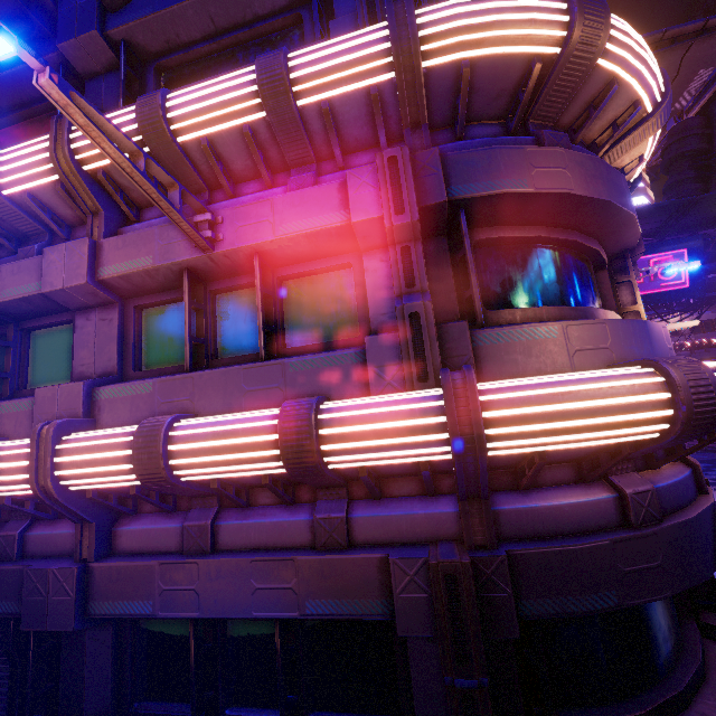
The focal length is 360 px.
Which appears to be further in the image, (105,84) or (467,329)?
(105,84)

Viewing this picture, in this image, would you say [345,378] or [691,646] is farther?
[691,646]

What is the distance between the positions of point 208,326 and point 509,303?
4.49 m

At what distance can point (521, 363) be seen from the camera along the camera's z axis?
404 centimetres

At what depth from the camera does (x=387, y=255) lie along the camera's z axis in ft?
16.3

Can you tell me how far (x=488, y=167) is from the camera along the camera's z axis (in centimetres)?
449

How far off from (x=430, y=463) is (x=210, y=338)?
149 inches

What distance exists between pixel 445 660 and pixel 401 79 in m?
6.42

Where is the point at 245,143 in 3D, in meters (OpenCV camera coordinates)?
(-1.65, -3.14, 5.24)

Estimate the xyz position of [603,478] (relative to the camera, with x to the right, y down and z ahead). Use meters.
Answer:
(2.92, 1.43, 4.26)

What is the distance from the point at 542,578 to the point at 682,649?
128 inches

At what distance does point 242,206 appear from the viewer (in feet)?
16.9

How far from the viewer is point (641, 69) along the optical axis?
493 centimetres

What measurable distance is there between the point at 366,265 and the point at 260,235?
60.7 inches

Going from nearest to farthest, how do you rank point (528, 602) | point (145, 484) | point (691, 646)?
1. point (528, 602)
2. point (145, 484)
3. point (691, 646)

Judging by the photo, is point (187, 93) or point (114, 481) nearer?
point (114, 481)

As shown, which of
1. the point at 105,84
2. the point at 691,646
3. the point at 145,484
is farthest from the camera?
the point at 105,84

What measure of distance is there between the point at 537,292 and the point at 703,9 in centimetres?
6382

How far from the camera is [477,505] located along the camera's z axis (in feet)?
12.7

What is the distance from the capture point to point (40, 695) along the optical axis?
16.3 feet

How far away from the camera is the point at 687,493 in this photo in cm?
456

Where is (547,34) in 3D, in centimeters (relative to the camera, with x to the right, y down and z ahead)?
(229, -390, 432)

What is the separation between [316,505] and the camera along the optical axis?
4555mm
